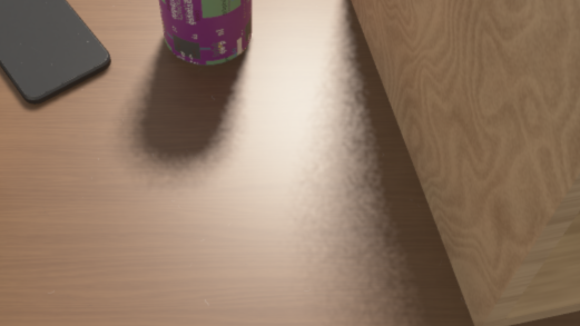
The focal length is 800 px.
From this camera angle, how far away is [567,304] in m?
0.476

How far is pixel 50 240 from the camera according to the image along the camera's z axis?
50.1cm

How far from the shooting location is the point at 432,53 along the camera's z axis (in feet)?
1.542

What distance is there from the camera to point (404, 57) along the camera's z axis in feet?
1.710

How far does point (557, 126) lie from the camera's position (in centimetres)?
34.0

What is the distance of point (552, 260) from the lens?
49.2 cm

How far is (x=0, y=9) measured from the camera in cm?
59.7
